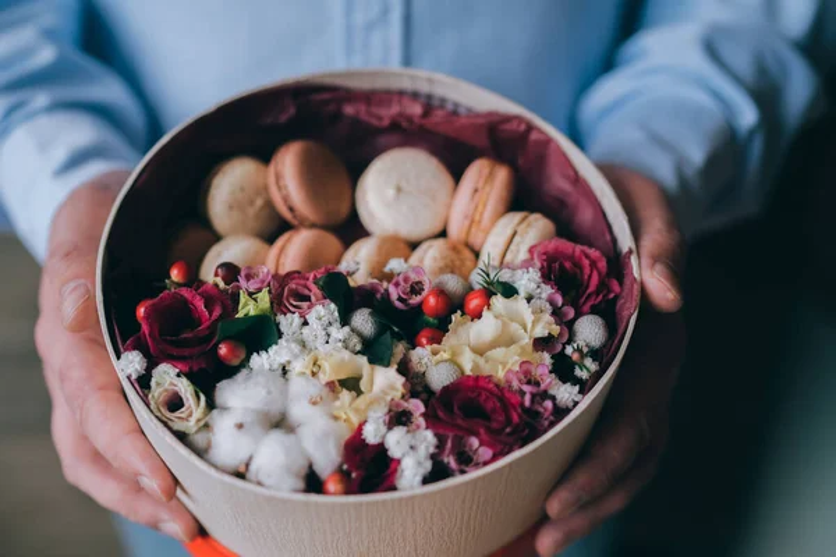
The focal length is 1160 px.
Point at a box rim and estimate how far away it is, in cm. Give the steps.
Position in the image: (339, 81)
Endpoints: (113, 361), (610, 190)
Size in the image = sqrt((610 - 113)^2 + (361 - 190)^2) = 526 px
Actual size ≈ 21.3 cm
Depth = focal length * actual size / size in the image = 1160 * 21.3 / 526 = 47.0 cm
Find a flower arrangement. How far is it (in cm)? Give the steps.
Position in the image: (372, 368)
Endpoints: (134, 385), (610, 339)
Size in the image = sqrt((610 - 134)^2 + (385 - 339)^2) = 478 px
Actual size ≈ 16.8 cm
Depth = focal length * actual size / size in the image = 1160 * 16.8 / 478 = 40.8 cm
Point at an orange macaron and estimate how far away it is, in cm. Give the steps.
Position in the image: (480, 201)
Endpoints: (460, 242), (499, 162)
Size in the image = sqrt((499 - 460)^2 + (242 - 162)^2) = 89 px
Actual size ≈ 3.7 cm
Depth = focal length * actual size / size in the image = 1160 * 3.7 / 89 = 48.2 cm
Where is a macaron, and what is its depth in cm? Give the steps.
Position in the image: (404, 195)
Endpoints: (355, 202), (454, 185)
Size in the image = sqrt((454 - 355)^2 + (202 - 185)^2) = 100 px
Actual size ≈ 4.3 cm
Depth = focal length * actual size / size in the image = 1160 * 4.3 / 100 = 49.9 cm
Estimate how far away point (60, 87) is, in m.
0.551
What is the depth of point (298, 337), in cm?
41.0
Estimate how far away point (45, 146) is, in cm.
53.0
